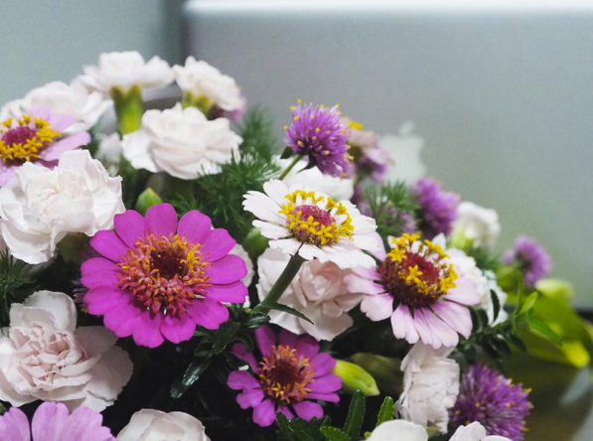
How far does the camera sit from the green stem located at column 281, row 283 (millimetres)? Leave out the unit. 284
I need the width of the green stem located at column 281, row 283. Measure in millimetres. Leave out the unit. 4
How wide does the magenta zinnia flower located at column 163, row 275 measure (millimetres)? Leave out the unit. 53
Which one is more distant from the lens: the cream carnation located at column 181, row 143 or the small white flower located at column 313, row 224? cream carnation
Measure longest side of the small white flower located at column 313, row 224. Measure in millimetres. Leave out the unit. 48
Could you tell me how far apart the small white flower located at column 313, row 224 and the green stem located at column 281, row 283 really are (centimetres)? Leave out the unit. 2.5
